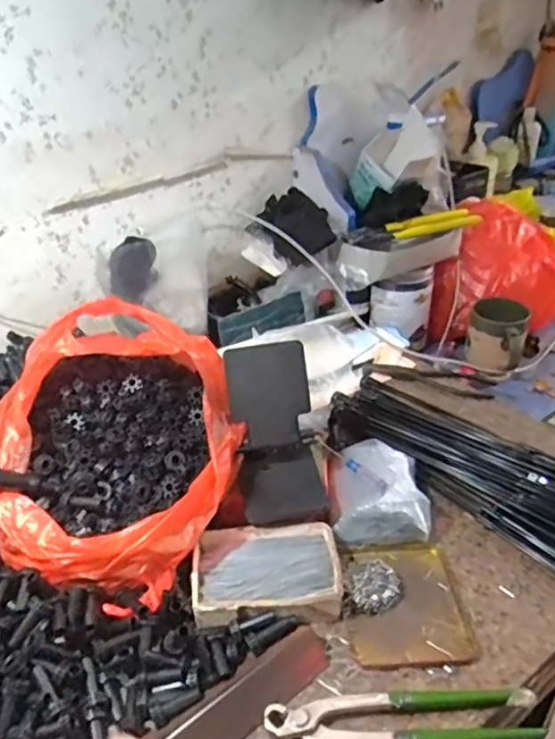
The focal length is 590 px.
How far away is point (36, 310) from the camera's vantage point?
78.3 cm

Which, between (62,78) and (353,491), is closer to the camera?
(353,491)

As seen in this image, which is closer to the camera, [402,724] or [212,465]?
[402,724]

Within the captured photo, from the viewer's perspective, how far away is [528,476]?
59.5cm

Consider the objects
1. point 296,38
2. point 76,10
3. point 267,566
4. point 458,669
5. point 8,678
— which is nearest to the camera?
point 8,678

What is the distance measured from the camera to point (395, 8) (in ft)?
3.056

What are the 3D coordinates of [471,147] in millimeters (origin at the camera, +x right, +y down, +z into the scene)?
(373, -425, 1155)

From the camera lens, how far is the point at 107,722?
17.11 inches

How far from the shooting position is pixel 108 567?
0.485 meters

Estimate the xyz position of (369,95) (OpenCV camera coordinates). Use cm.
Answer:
(14.5, -43.1, 94.7)

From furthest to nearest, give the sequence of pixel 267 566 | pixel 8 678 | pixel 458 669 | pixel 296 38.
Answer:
pixel 296 38 → pixel 267 566 → pixel 458 669 → pixel 8 678

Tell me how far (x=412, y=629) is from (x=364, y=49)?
2.667ft

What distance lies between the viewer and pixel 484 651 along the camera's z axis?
0.481 metres

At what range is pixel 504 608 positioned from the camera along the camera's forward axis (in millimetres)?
513

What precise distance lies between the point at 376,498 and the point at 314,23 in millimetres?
675

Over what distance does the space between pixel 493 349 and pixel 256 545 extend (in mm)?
489

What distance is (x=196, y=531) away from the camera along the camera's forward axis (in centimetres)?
51.3

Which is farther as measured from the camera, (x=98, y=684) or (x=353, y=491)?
(x=353, y=491)

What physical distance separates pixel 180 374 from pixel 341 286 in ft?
1.175

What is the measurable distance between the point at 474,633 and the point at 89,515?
347 mm

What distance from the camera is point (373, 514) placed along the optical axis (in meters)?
0.549

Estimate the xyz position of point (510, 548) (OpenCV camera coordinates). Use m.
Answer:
(0.226, 0.173, 0.567)

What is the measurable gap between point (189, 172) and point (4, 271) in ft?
0.929
